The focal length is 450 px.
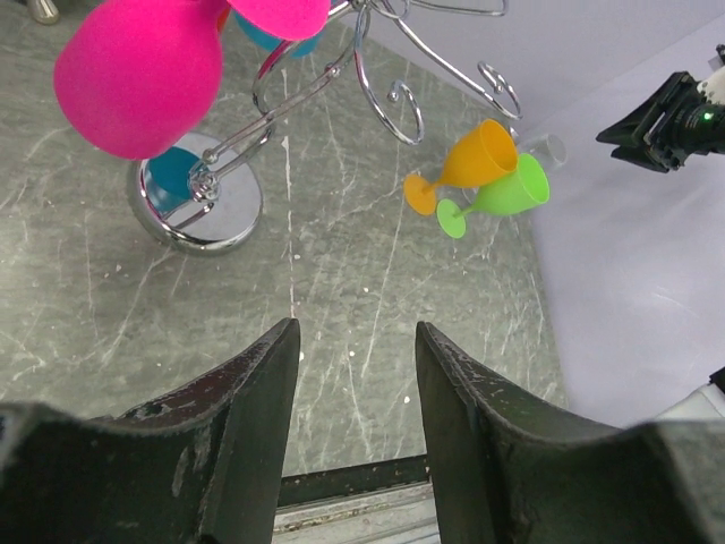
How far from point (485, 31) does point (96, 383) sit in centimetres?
81.6

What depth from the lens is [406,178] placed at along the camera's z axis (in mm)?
742

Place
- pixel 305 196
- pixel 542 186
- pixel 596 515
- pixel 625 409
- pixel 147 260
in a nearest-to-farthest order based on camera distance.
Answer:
pixel 596 515 → pixel 147 260 → pixel 305 196 → pixel 542 186 → pixel 625 409

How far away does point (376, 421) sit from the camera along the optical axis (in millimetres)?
562

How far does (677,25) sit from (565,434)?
3.337 ft

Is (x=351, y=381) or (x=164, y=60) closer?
(x=164, y=60)

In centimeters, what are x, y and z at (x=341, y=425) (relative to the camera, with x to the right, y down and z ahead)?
(-2.4, 18.0, 52.8)

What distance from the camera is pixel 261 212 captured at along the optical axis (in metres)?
0.53

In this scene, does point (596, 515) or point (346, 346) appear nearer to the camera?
point (596, 515)

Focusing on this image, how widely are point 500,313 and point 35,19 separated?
75.1 centimetres

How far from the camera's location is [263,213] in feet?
1.80

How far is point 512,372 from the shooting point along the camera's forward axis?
2.516ft

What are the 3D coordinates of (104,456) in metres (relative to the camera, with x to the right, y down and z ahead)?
(-0.024, 0.017, 0.041)

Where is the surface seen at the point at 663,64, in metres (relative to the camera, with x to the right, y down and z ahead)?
(0.575, -0.401, 0.833)

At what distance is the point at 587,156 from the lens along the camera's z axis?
0.93m

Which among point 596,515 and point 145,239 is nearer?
point 596,515

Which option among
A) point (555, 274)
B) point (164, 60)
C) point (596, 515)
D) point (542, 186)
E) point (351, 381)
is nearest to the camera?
point (596, 515)

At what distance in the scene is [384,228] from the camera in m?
0.67

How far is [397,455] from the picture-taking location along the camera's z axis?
0.57m

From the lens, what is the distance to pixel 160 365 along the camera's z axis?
0.42 metres

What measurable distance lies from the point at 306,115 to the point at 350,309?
0.29m

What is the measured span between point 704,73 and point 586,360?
0.56 m

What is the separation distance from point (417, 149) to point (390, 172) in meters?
0.10
